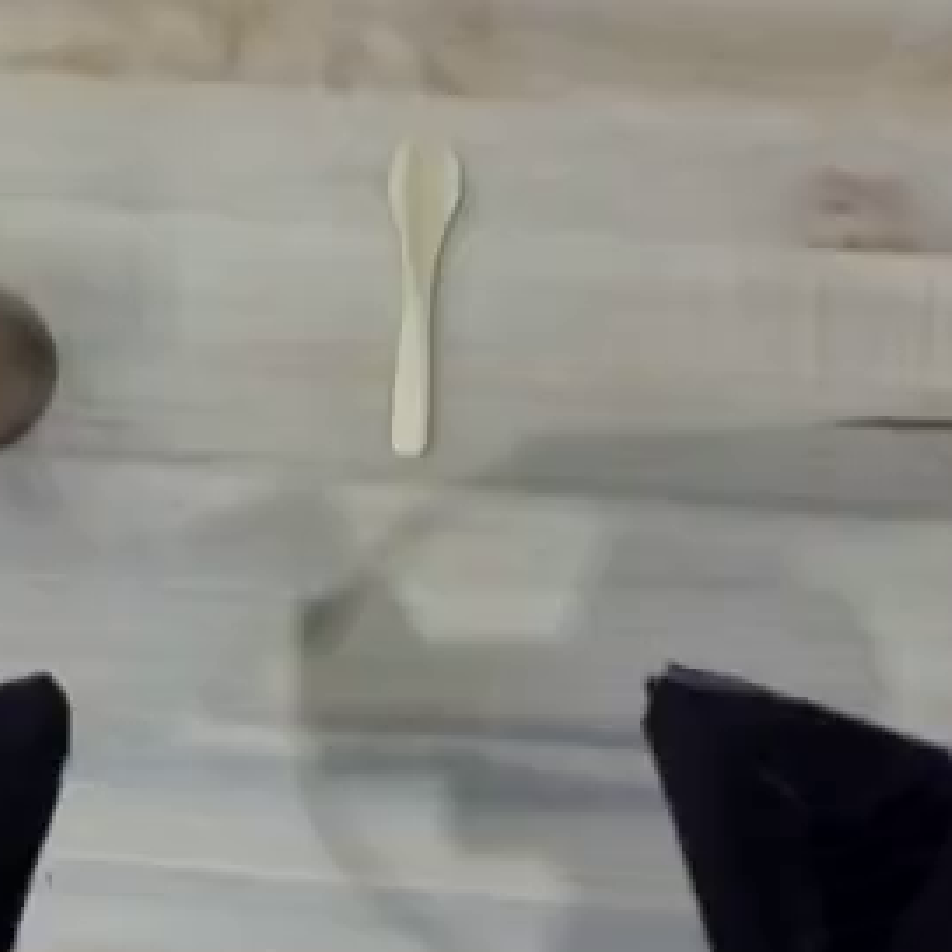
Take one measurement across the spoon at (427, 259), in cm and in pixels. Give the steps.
Real size ≈ 10.9 cm
Edges: (427, 141), (427, 456)
Size in pixels = 456 − 141 = 315 px
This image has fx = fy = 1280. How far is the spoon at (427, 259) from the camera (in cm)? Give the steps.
Distance = focal length × real size ÷ size in pixels = 1280 × 10.9 ÷ 315 = 44.3 cm
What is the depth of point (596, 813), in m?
0.457
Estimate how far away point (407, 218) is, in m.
0.445
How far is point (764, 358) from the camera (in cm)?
44.3
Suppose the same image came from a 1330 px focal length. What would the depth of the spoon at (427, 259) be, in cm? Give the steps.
Distance = focal length × real size ÷ size in pixels = 1330 × 10.9 ÷ 315 = 46.0 cm
